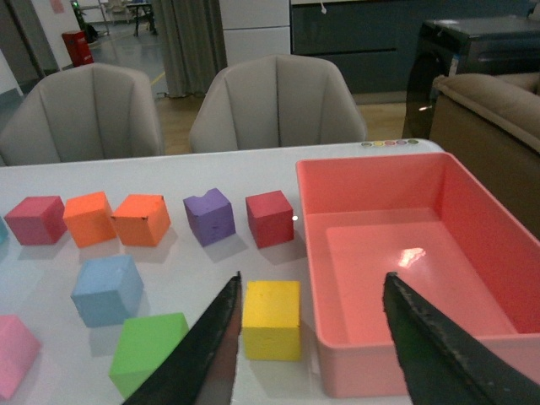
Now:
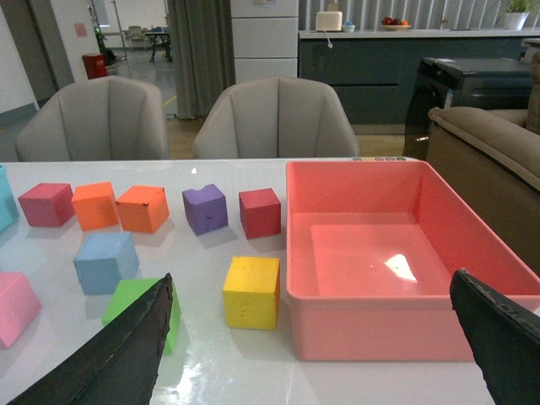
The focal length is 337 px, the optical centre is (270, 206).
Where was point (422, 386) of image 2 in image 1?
out of view
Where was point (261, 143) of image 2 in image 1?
[262, 129]
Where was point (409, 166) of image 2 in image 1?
[430, 159]
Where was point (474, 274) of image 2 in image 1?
[514, 287]
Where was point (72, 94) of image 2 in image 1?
[53, 86]
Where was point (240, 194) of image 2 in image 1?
[247, 199]
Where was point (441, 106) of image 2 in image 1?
[446, 74]
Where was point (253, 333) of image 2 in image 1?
[276, 366]
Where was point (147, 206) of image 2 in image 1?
[146, 219]
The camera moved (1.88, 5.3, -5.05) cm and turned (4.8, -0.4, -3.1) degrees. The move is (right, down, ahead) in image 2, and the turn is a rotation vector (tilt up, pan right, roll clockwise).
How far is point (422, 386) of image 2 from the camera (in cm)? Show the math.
Match in image 1: out of view, so can't triangulate
Depth ~ 34.0 cm
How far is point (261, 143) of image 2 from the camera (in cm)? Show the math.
Match in image 1: (262, 129)
Lens distortion: small
Corrected for the turn = (262, 129) rotated by (-4.8, 0.4, 3.1) degrees = (268, 158)
Shift in y = 158 - 143 = 15 px
Pixels from centre = 158 - 206 = -48 px
Depth = (focal length * move down - pixels from centre * move ahead) / shift = (337 * 5.3 - (-48) * (-5.05)) / 15 = (1786.1 - 242.4) / 15 = 1543.7 / 15 = 102.9 cm
